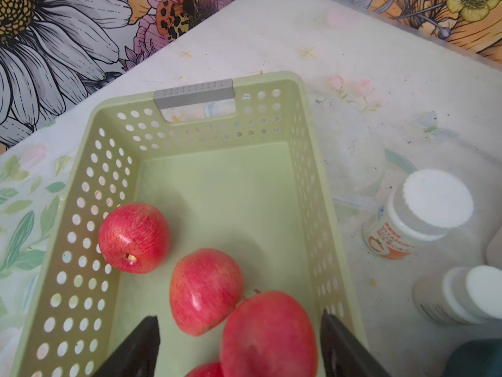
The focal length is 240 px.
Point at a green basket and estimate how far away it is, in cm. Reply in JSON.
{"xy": [231, 175], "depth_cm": 27.7}
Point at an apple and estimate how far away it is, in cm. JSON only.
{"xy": [208, 280], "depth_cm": 17.7}
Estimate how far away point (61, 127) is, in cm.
36.3
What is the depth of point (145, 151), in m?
0.284
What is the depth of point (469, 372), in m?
0.154
